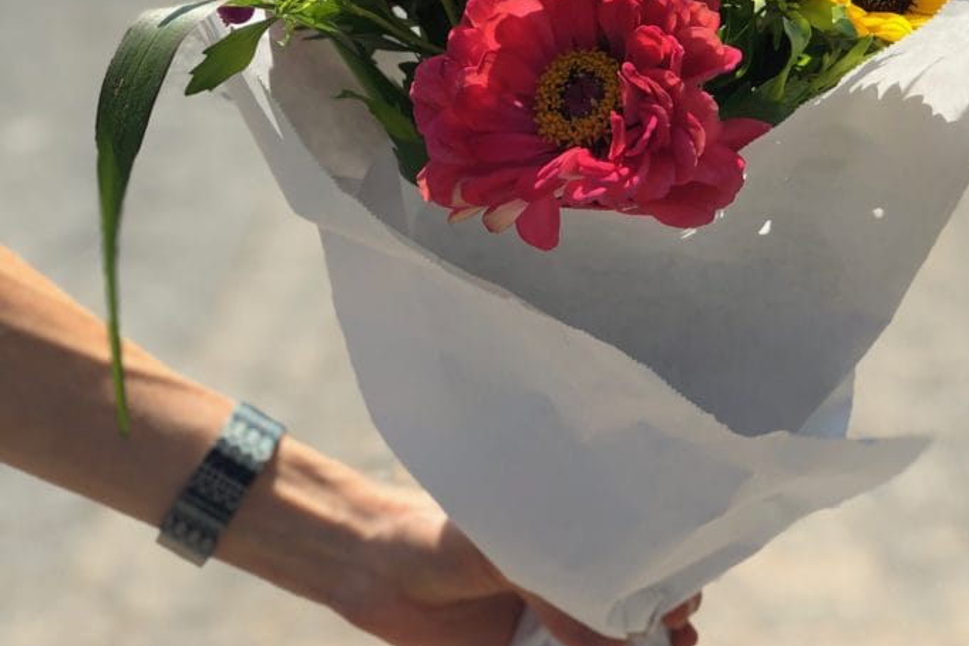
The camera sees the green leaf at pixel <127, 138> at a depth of 30.9 in.
